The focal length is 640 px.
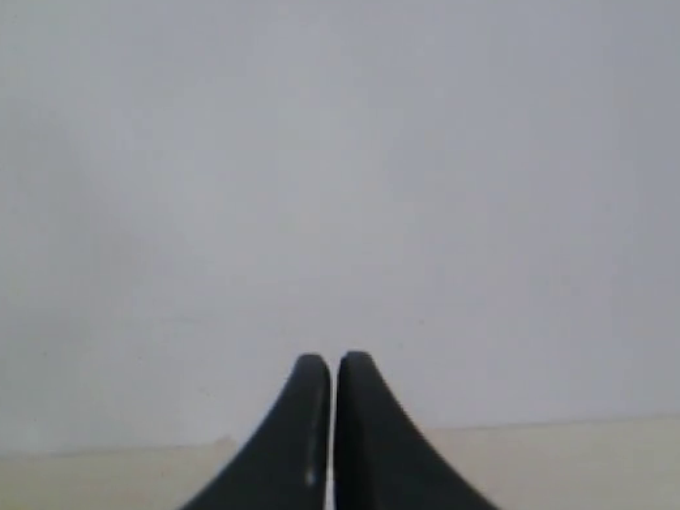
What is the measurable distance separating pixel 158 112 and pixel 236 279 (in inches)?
7.26

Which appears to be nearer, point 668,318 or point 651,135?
point 651,135

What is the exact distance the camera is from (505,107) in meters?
0.583

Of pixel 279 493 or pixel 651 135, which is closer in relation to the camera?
pixel 279 493

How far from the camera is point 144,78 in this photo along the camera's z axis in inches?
23.77

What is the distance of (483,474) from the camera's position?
2.089ft

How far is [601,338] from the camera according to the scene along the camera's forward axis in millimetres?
655

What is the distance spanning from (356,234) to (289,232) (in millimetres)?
69

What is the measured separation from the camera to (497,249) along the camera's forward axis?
0.632 meters

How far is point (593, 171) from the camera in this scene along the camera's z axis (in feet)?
1.958

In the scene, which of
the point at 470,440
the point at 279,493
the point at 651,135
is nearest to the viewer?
the point at 279,493

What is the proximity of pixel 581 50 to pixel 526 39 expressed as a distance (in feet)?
0.158

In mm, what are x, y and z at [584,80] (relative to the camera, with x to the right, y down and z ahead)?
(216, -155, 569)

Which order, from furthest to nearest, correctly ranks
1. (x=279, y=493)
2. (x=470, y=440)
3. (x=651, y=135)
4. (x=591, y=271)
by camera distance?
(x=470, y=440) → (x=591, y=271) → (x=651, y=135) → (x=279, y=493)

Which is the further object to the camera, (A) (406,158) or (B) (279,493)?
(A) (406,158)

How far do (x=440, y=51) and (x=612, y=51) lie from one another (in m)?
0.148

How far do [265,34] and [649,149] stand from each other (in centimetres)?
36.4

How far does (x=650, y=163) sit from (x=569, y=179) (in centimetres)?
7.1

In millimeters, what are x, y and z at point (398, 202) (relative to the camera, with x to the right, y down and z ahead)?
(57, -51, 625)

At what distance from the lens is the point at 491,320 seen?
659mm

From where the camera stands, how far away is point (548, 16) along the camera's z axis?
0.552m

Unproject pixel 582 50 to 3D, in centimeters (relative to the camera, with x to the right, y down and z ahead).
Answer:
(21.2, -17.9, 56.0)

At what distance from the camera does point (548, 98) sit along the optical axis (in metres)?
0.577
